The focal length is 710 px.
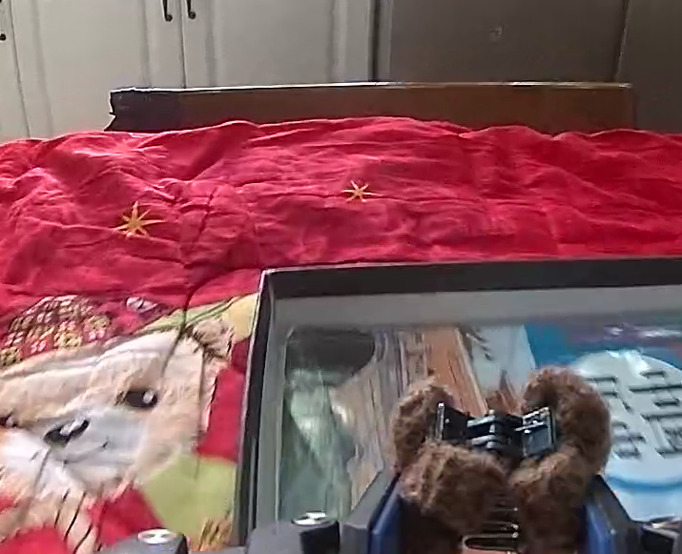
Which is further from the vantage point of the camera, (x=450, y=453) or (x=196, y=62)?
(x=196, y=62)

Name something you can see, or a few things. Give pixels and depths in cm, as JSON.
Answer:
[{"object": "black plastic hinge", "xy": [499, 436], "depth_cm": 14.5}, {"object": "red bear-print quilt", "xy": [402, 190], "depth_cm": 42.8}]

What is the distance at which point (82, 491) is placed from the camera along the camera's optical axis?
0.834 ft

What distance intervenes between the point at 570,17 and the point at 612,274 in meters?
1.08

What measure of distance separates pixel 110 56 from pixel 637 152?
1.47 meters

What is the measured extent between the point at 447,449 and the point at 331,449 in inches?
4.96

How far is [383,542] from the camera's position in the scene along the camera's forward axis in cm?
11.5

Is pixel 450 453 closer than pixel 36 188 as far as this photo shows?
Yes

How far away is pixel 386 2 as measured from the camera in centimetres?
128.1

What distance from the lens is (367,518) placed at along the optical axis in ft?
0.39

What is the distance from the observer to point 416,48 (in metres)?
1.28

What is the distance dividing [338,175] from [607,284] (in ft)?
0.63

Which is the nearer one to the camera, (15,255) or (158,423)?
(158,423)

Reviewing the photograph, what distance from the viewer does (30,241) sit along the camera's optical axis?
38.7 centimetres

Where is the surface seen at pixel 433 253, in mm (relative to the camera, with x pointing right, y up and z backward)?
(49, 13, -377)

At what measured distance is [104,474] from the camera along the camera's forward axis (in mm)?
261

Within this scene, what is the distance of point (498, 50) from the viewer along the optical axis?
1.27 metres

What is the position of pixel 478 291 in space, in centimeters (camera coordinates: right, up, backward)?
(6.0, -0.6, -30.7)
